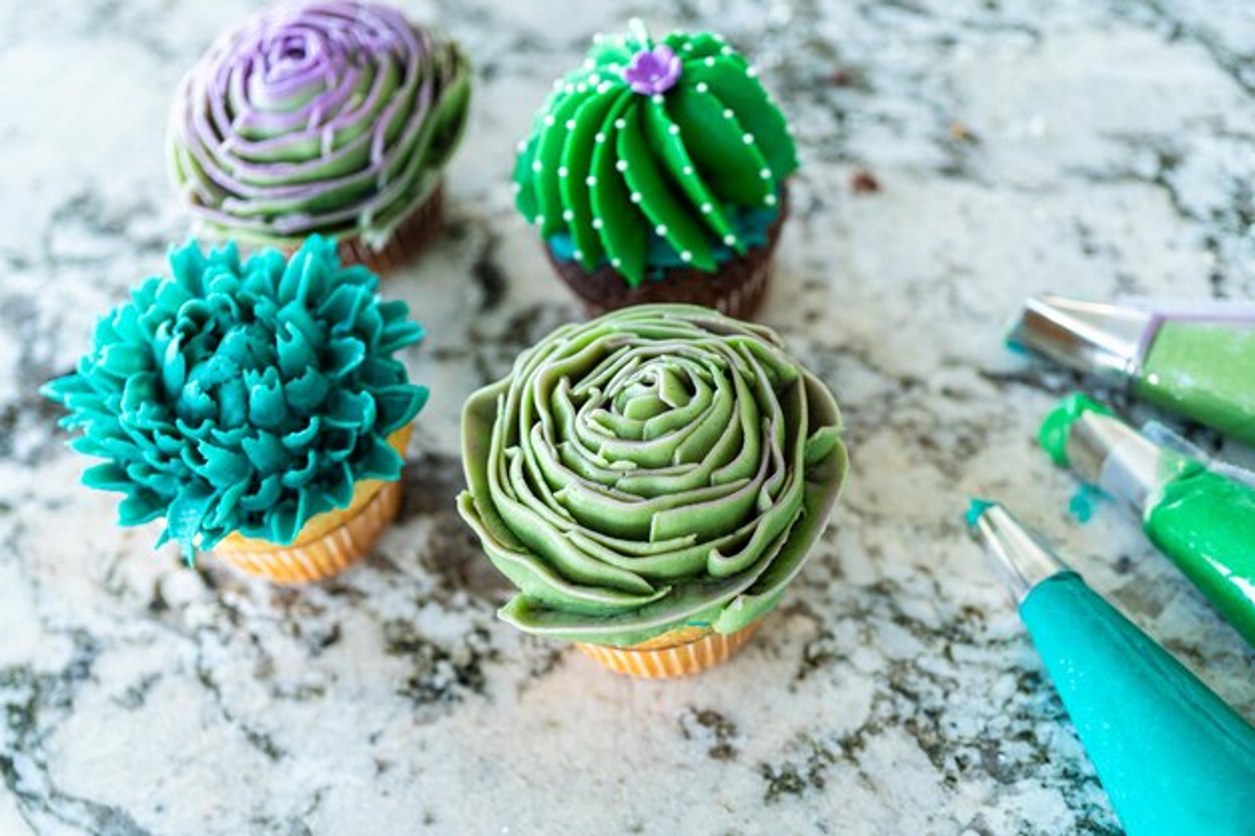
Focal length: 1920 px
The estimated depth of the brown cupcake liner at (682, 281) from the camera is 535 mm.
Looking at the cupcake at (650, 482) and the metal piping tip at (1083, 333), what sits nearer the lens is the cupcake.
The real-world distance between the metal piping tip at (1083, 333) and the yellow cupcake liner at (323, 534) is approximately 215 mm.
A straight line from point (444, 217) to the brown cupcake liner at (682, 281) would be 109 mm long.
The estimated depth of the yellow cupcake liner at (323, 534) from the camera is 516 mm.
